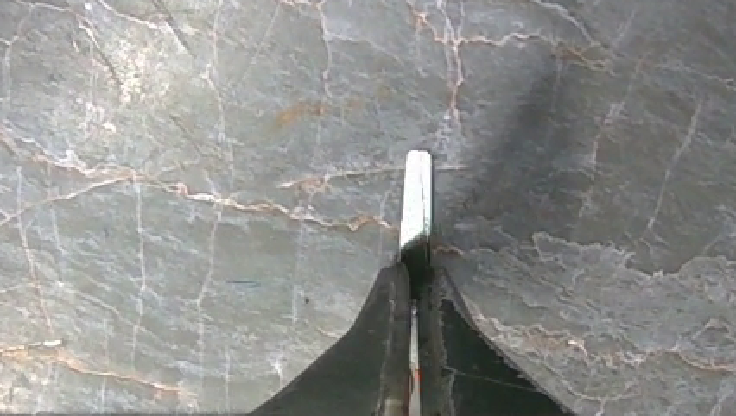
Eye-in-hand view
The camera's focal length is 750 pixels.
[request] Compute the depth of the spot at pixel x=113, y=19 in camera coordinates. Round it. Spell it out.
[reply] fourteen centimetres
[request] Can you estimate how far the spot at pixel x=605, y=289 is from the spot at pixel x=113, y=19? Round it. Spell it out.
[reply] eleven centimetres
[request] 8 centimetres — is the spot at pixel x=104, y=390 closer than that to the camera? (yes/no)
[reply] no
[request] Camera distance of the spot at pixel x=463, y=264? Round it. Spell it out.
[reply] fifteen centimetres
